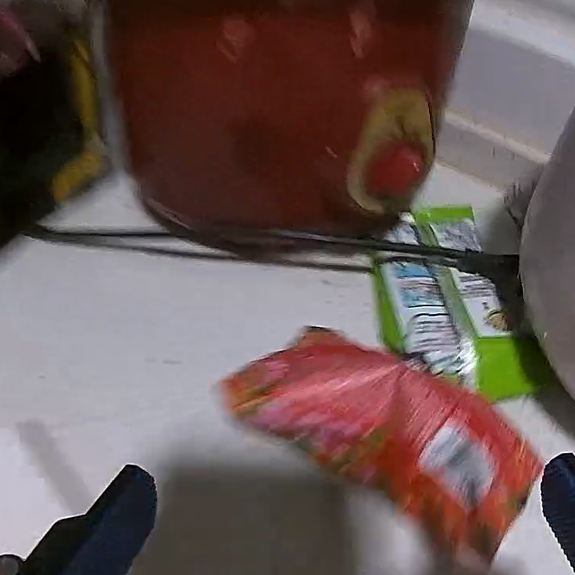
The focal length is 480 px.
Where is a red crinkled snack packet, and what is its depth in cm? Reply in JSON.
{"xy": [384, 440], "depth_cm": 17.5}
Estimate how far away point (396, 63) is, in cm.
19.0
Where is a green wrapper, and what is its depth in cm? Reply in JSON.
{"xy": [443, 303], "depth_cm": 24.9}
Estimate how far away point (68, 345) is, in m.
0.221
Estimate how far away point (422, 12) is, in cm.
17.7
